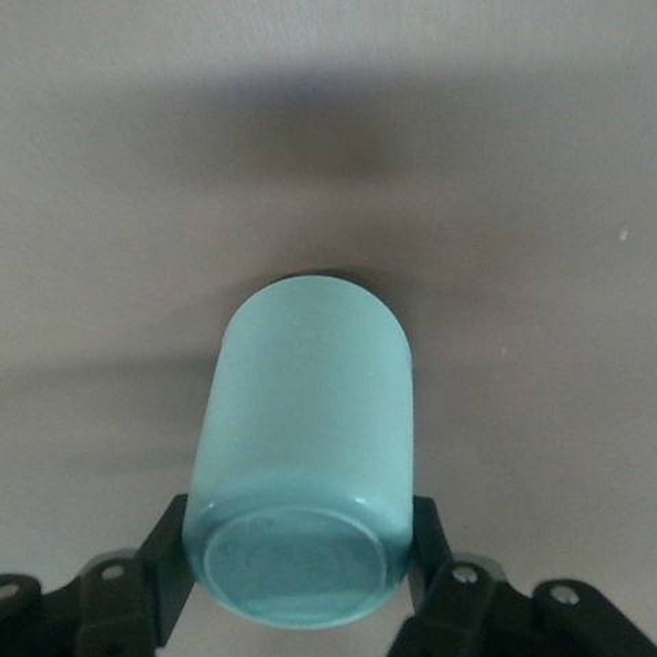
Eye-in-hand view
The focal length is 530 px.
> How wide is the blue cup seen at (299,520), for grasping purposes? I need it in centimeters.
5.8 cm
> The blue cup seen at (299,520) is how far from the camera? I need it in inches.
4.8 in
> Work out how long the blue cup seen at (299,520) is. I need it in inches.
4.1 in
